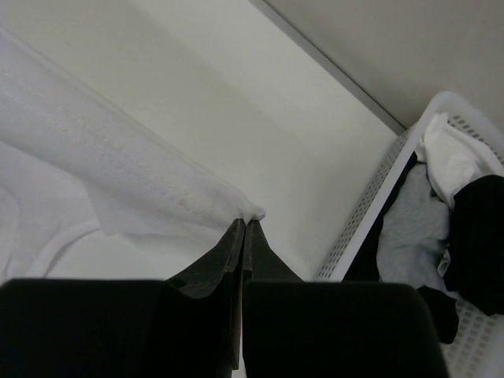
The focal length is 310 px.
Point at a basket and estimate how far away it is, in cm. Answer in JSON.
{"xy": [473, 356], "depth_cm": 40.4}
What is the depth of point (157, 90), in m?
0.393
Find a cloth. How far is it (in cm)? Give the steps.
Location: (457, 159)
Opposite edges: (431, 120), (470, 181)
Apparent span = sqrt((470 - 431)^2 + (181 - 120)^2) = 72 px
Physical span ≈ 9.8 cm
Depth = focal length * physical span / apparent span = 310 * 9.8 / 72 = 42.2 cm
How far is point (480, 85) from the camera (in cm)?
38.2
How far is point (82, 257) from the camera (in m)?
0.352
